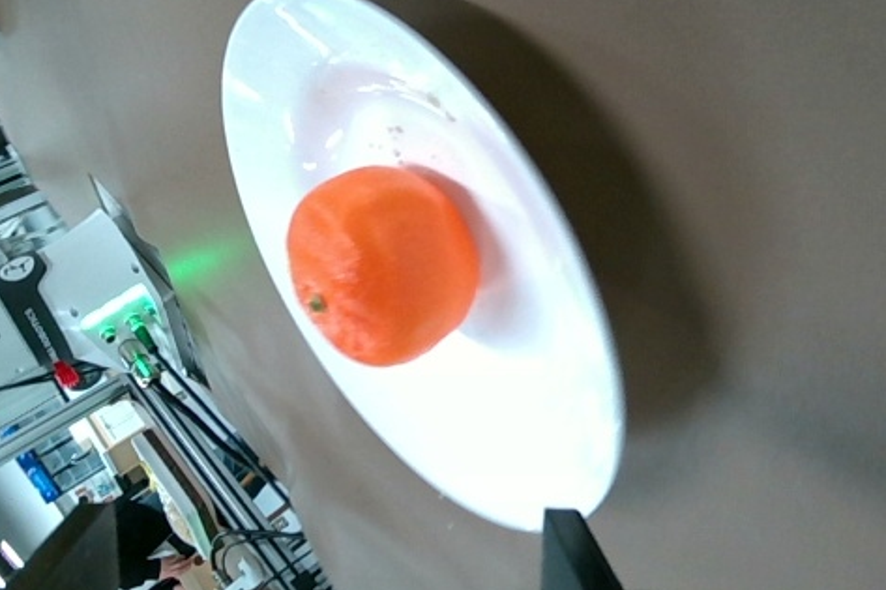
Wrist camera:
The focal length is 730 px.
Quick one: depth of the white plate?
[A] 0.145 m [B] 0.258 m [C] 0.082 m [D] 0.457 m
B
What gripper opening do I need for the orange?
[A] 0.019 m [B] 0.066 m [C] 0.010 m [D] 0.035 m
B
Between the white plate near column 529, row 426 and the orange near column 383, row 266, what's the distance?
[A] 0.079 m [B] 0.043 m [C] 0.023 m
A
